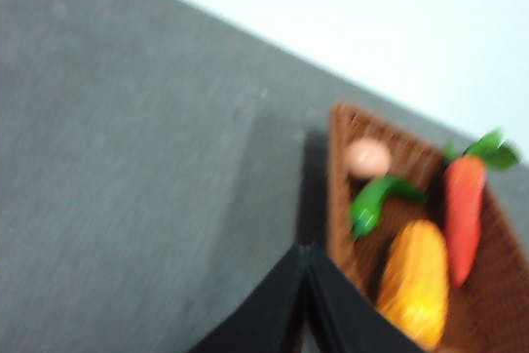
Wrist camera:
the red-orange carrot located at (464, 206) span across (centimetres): 3.4
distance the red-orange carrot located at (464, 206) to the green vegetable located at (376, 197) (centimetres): 10.4
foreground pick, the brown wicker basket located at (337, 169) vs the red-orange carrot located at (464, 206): brown wicker basket
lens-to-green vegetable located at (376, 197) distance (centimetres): 40.3
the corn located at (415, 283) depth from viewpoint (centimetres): 29.8
